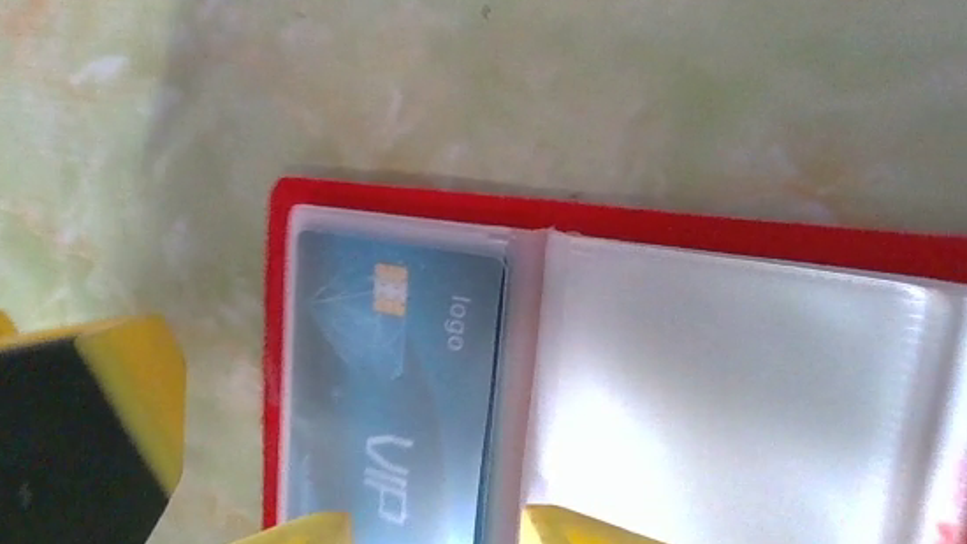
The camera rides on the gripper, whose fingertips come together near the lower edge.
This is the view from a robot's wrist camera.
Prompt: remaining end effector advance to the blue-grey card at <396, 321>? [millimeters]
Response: Still 64 millimeters.

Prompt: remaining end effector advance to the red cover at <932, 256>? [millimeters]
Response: Still 30 millimeters.

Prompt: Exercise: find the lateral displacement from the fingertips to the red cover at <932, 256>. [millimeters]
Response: I'd say 79 millimeters to the right.

